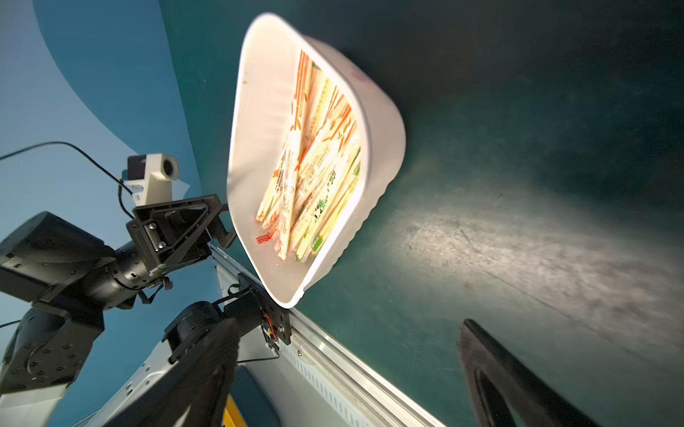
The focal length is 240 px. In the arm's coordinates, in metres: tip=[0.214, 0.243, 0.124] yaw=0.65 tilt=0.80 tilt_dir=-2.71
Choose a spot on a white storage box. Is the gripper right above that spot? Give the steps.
White storage box: at (274, 43)
Going straight down, the gripper lands at: (456, 244)
Gap right in the picture ≈ -0.169 m
Gap up in the picture ≈ 0.141 m
Picture right, in the arm's axes = (cos(yaw), sin(yaw)) = (cos(0.65), sin(0.65)) = (0.796, 0.605)
Picture up, in the arm's axes = (-sin(yaw), cos(yaw)) = (-0.605, 0.796)
Move = gap right × picture right + gap up × picture up = -0.169 × (0.796, 0.605) + 0.141 × (-0.605, 0.796) = (-0.220, 0.010) m
New position = tip + move = (0.214, 0.243) + (-0.220, 0.010) = (-0.006, 0.253) m
Distance to move = √((-0.220)² + 0.010²) = 0.220 m
Lined up (within 0.02 m)? 0.220 ≥ 0.02, so no
